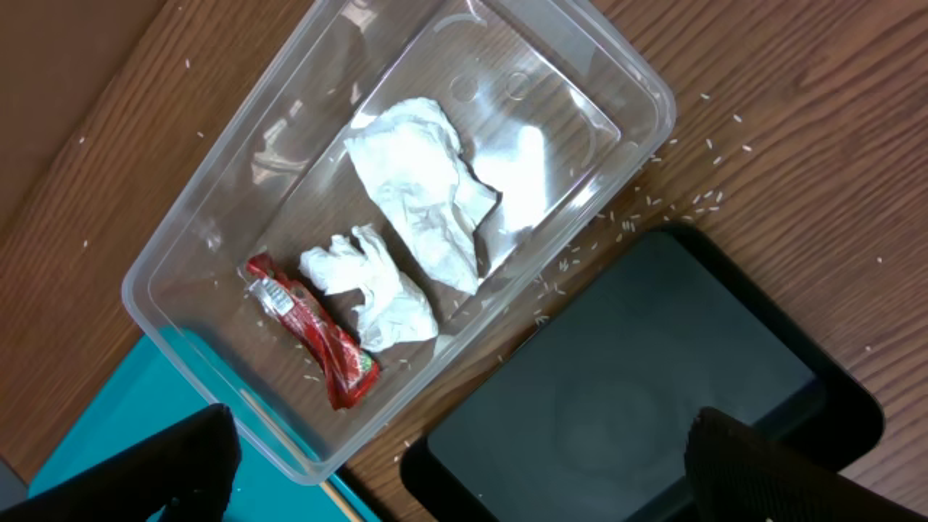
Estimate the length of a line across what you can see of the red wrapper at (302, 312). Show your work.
Actual size ~ 13.4 cm
Opposite edges: (261, 254), (361, 395)
Apparent size = sqrt((361 - 261)**2 + (395 - 254)**2) = 173 px
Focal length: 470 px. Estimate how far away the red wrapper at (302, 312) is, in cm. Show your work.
Distance = focal length * actual size / apparent size = 470 * 13.4 / 173 = 36.4 cm
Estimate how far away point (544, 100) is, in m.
0.327
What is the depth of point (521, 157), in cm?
33.6
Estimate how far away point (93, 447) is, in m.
0.459
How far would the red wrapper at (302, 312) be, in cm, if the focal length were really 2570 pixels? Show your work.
Distance = focal length * actual size / apparent size = 2570 * 13.4 / 173 = 199.1 cm
